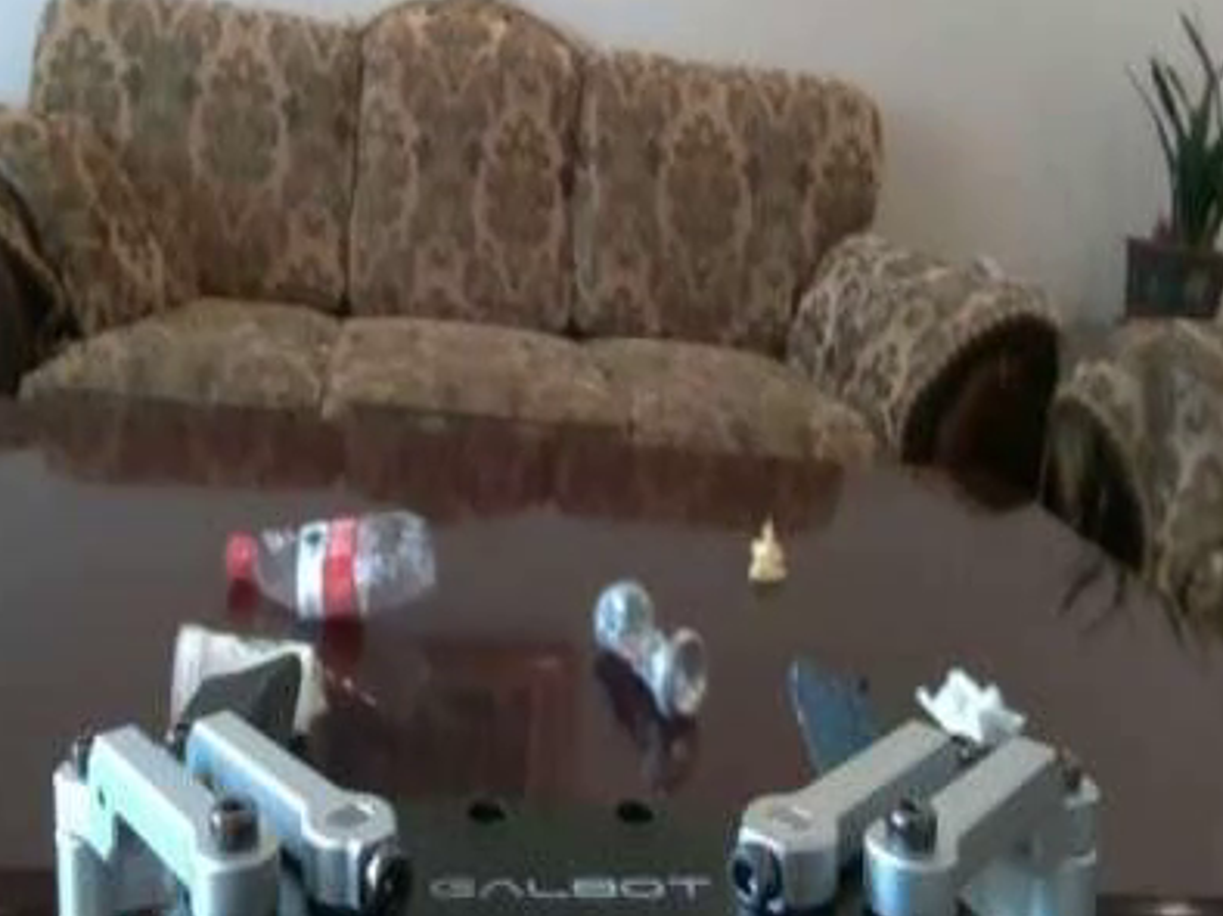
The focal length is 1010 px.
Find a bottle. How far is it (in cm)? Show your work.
Location: (327, 563)
Edges: (231, 586), (434, 555)
Apparent size = sqrt((434 - 231)**2 + (586 - 555)**2) = 205 px
Actual size ~ 20.5 cm
Distance from the camera = focal length * actual size / apparent size = 1010 * 20.5 / 205 = 101.0 cm
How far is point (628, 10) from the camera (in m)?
2.699
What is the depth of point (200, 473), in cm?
123.4
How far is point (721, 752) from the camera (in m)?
0.819
